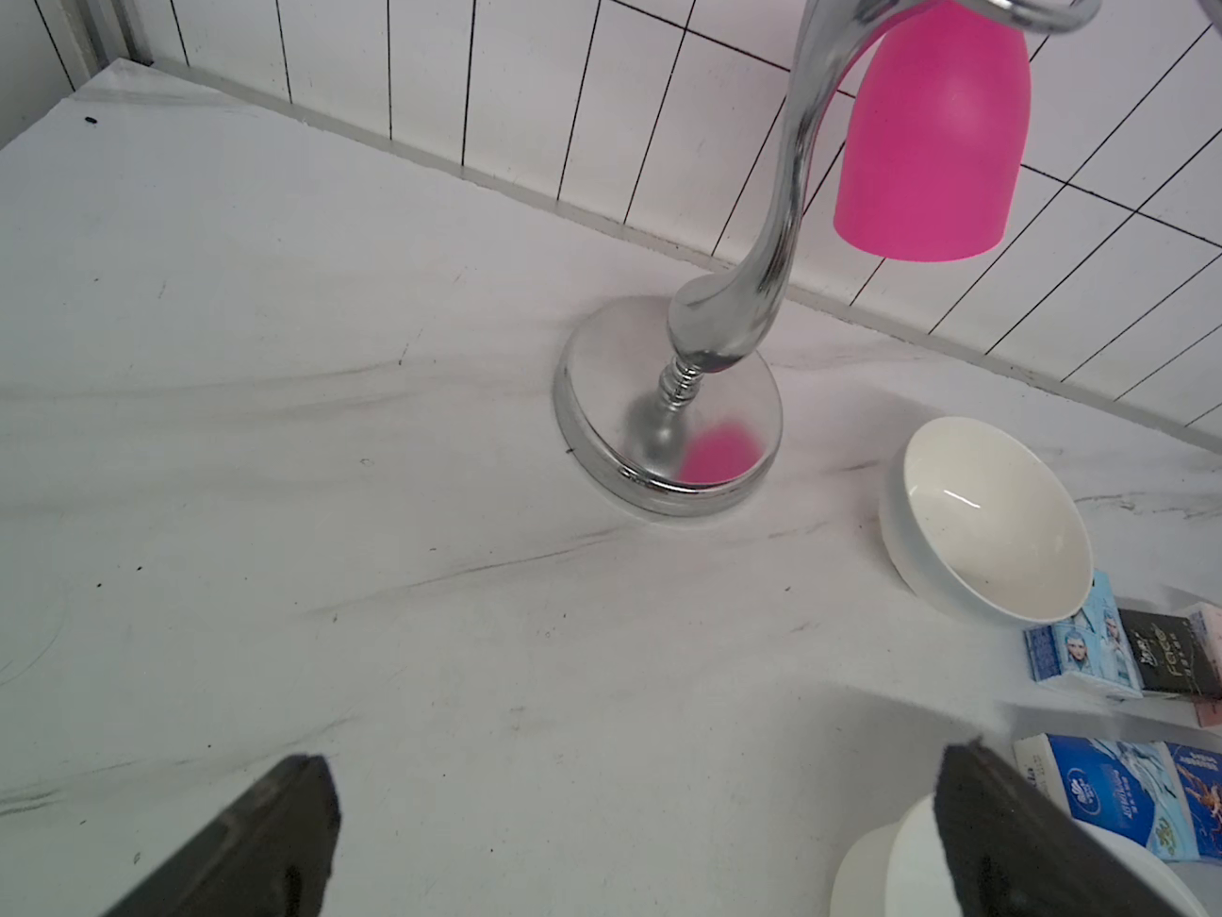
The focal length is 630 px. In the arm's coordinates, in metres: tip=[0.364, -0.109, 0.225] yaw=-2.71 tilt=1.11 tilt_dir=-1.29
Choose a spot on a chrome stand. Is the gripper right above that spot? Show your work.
Chrome stand: at (670, 434)
Spot straight below the gripper: (459, 851)
Gap right in the image ~ 0.093 m
Gap up in the image ~ 0.193 m
Image right, in the arm's axes = (cos(yaw), sin(yaw)) = (cos(-2.71), sin(-2.71)) = (-0.908, -0.418)
Image up, in the arm's axes = (-sin(yaw), cos(yaw)) = (0.418, -0.908)
Move = gap right * image right + gap up * image up = 0.093 * (-0.908, -0.418) + 0.193 * (0.418, -0.908) = (-0.004, -0.214) m
Target = tip + move = (0.364, -0.109) + (-0.004, -0.214) = (0.360, -0.323) m
Length of the move = sqrt((-0.004)**2 + (-0.214)**2) = 0.214 m
Lined up (within 0.02 m)? 0.214 >= 0.02, so no
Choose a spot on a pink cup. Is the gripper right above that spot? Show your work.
Pink cup: at (929, 132)
Spot straight below the gripper: (459, 851)
Gap right in the image ~ 0.142 m
Gap up in the image ~ 0.233 m
Image right, in the arm's axes = (cos(yaw), sin(yaw)) = (cos(-2.71), sin(-2.71)) = (-0.908, -0.418)
Image up, in the arm's axes = (-sin(yaw), cos(yaw)) = (0.418, -0.908)
Move = gap right * image right + gap up * image up = 0.142 * (-0.908, -0.418) + 0.233 * (0.418, -0.908) = (-0.032, -0.271) m
Target = tip + move = (0.364, -0.109) + (-0.032, -0.271) = (0.332, -0.380) m
Length of the move = sqrt((-0.032)**2 + (-0.271)**2) = 0.273 m
Lined up (within 0.02 m)? 0.273 >= 0.02, so no
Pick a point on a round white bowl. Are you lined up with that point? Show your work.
Round white bowl: at (982, 525)
Spot straight below the gripper: (459, 851)
Gap right in the image ~ 0.299 m
Gap up in the image ~ 0.165 m
Image right, in the arm's axes = (cos(yaw), sin(yaw)) = (cos(-2.71), sin(-2.71)) = (-0.908, -0.418)
Image up, in the arm's axes = (-sin(yaw), cos(yaw)) = (0.418, -0.908)
Move = gap right * image right + gap up * image up = 0.299 * (-0.908, -0.418) + 0.165 * (0.418, -0.908) = (-0.203, -0.275) m
Target = tip + move = (0.364, -0.109) + (-0.203, -0.275) = (0.161, -0.384) m
Length of the move = sqrt((-0.203)**2 + (-0.275)**2) = 0.342 m
Lined up (within 0.02 m)? 0.342 >= 0.02, so no
